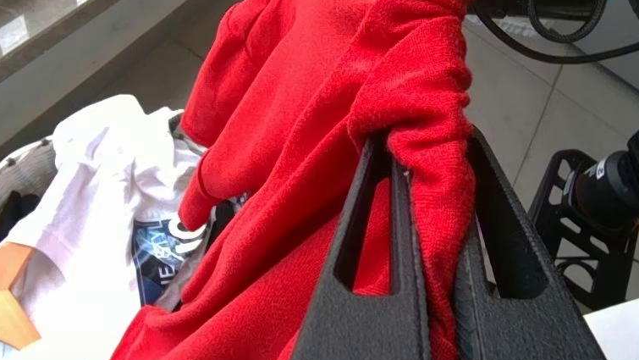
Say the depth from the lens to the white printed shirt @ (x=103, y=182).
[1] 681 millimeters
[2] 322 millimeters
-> 1
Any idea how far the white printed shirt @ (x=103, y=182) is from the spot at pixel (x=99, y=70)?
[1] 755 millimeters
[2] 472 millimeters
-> 2
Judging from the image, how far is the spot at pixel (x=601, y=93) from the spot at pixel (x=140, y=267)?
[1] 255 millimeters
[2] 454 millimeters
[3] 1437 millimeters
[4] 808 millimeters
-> 3
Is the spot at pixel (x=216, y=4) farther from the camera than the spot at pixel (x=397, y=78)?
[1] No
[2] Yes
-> 2
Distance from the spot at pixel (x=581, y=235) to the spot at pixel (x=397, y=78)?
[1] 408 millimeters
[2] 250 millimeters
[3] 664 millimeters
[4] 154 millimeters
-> 3
